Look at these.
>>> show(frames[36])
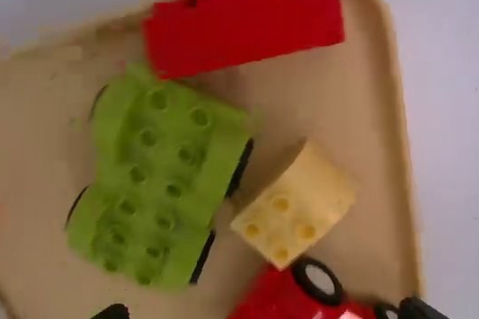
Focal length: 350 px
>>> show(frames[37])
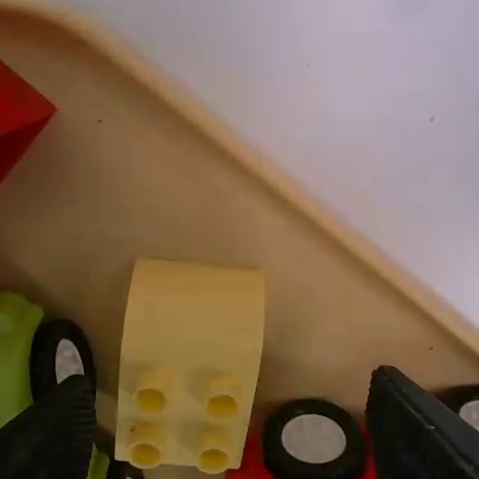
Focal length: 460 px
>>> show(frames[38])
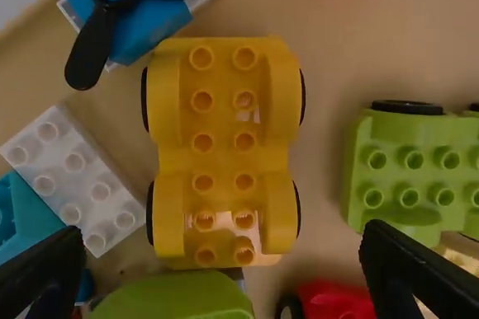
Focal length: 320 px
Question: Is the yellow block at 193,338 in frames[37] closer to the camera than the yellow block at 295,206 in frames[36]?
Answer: Yes

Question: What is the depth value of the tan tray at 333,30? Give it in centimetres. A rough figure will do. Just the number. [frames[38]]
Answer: 15

